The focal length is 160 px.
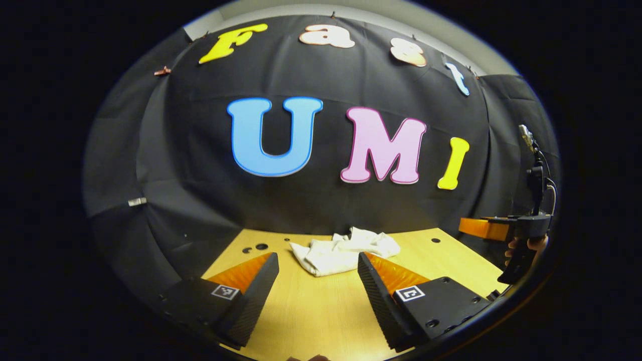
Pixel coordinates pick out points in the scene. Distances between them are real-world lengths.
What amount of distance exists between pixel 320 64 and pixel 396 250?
905 millimetres

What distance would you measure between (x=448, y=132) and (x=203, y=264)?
1.378 metres

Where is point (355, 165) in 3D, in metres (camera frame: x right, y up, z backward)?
(0.129, 0.081, -0.581)

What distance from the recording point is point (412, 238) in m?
0.666

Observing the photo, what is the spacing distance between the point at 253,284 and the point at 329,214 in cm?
60.1

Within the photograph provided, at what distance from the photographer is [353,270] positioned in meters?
0.489

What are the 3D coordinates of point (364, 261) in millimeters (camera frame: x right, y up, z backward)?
(40, -79, -126)

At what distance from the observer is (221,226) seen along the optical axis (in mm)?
653

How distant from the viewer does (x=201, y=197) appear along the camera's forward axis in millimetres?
591

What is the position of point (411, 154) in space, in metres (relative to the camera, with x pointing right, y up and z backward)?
(0.365, 0.137, -0.564)

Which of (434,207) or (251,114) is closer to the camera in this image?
(251,114)

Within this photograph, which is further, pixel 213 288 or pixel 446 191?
pixel 446 191

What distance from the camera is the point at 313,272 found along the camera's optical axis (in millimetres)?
471

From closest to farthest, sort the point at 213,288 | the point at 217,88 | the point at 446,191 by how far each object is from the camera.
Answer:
the point at 213,288, the point at 217,88, the point at 446,191

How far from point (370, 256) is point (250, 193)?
594 mm

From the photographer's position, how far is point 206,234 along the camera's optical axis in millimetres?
607

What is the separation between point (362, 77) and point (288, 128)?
14.72 inches

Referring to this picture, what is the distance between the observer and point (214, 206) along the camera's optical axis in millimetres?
625

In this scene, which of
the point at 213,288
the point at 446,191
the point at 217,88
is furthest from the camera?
the point at 446,191

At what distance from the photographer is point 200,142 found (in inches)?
20.06

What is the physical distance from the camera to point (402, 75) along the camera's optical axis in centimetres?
45.5

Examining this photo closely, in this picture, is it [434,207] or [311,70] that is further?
[434,207]

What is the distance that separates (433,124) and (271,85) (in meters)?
0.684
